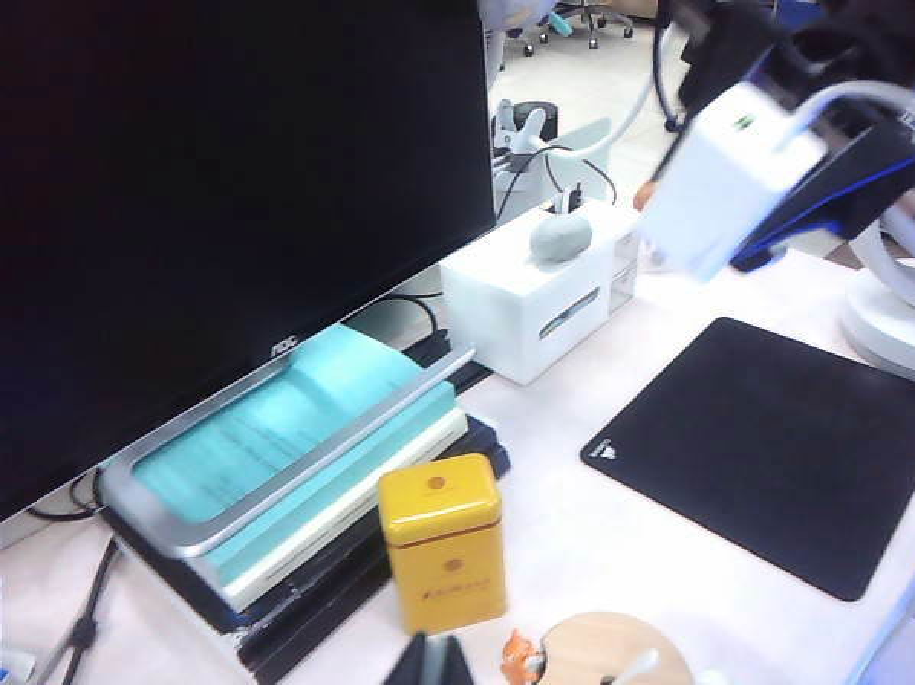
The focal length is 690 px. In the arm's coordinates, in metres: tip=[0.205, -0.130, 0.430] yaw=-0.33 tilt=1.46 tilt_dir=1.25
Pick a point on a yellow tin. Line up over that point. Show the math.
Yellow tin: pixel (446, 545)
Going straight down, the gripper lands: below the image
Error right in the image: about -0.066 m
Error up in the image: about 0.272 m
Image right, in the arm's axes = (cos(yaw), sin(yaw)) = (cos(-0.33), sin(-0.33)) = (0.946, -0.324)
Image up, in the arm's axes = (-sin(yaw), cos(yaw)) = (0.324, 0.946)
Move = error right * image right + error up * image up = -0.066 * (0.946, -0.324) + 0.272 * (0.324, 0.946) = (0.026, 0.279) m
Target = tip + move = (0.205, -0.130) + (0.026, 0.279) = (0.231, 0.149) m
Length of the move = sqrt(0.026^2 + 0.279^2) = 0.280 m
Lined up already (within 0.02 m)? 0.280 >= 0.02, so no
